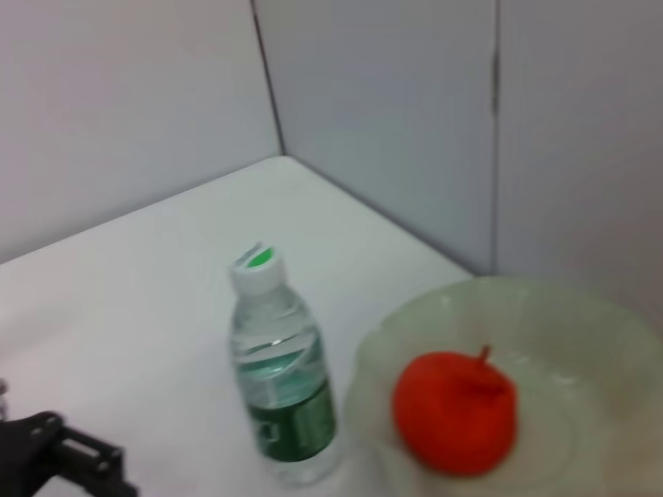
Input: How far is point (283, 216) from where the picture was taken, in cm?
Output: Looks like 75.0 centimetres.
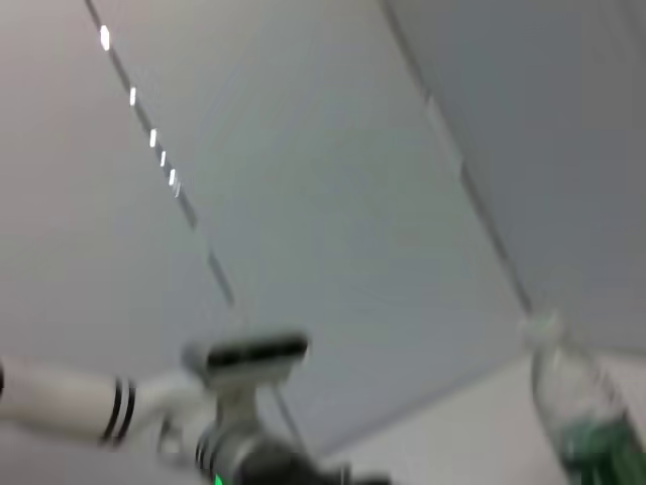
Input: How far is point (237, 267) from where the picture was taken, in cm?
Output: Looks like 86.7 centimetres.
